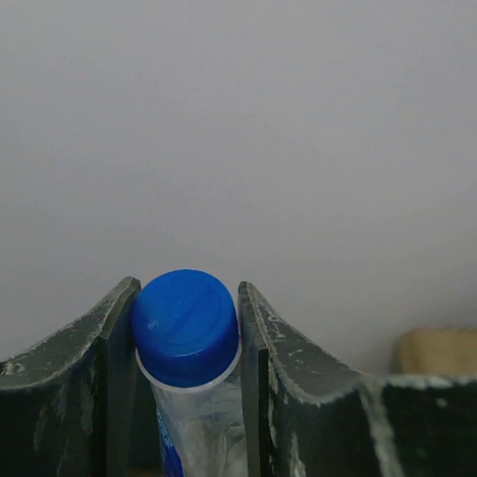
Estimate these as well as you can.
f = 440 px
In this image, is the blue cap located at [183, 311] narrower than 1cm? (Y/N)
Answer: N
